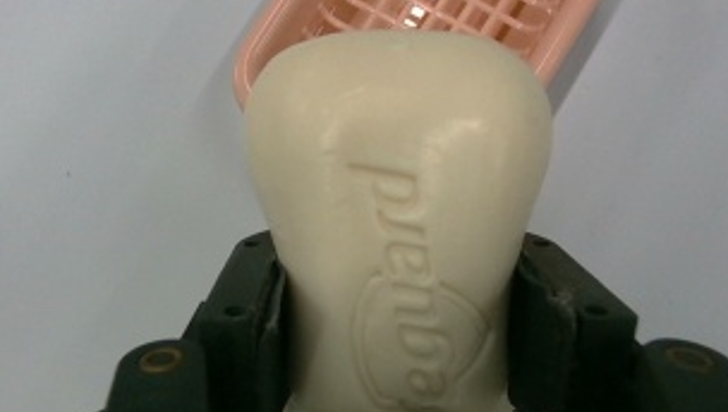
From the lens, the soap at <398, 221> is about 7.7cm away.
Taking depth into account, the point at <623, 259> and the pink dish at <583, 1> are 8.5cm apart.
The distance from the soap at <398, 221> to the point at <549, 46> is 11.3cm.
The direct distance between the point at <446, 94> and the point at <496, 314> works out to 3.6cm.
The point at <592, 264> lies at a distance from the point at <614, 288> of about 1.0cm.
